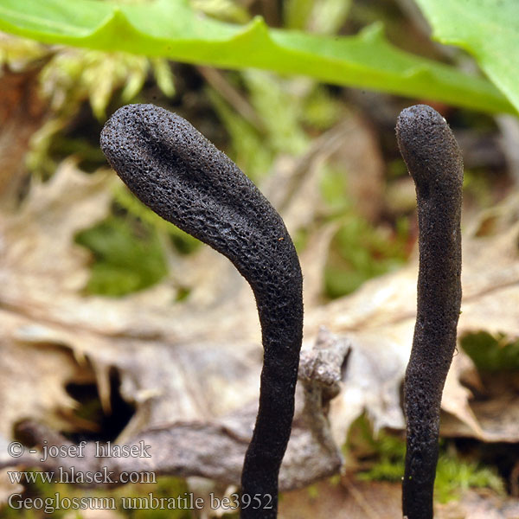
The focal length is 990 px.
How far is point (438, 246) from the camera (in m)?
0.093
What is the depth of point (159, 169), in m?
0.092
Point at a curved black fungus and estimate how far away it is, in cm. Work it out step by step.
Location: (235, 236)
Edge pixels: (152, 105), (273, 516)
Size in the image = sqrt((273 - 152)^2 + (516 - 105)^2) = 428 px
Real size: about 4.0 cm
Distance from the camera = focal length * real size / size in the image = 990 * 4.0 / 428 = 9.3 cm
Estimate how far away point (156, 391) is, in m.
0.129
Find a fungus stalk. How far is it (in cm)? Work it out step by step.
Location: (434, 295)
Edge pixels: (424, 516), (434, 112)
Size in the image = sqrt((434 - 424)^2 + (516 - 112)^2) = 404 px
Real size: about 3.9 cm
Distance from the camera = focal length * real size / size in the image = 990 * 3.9 / 404 = 9.6 cm
